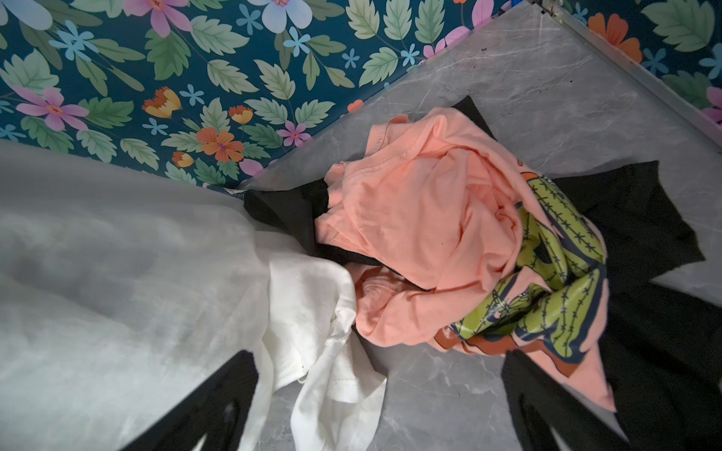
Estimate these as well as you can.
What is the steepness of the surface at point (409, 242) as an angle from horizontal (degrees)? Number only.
21
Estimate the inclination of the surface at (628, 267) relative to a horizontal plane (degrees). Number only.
16
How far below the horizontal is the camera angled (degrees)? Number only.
53
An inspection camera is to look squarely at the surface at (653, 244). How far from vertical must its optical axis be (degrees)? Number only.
9
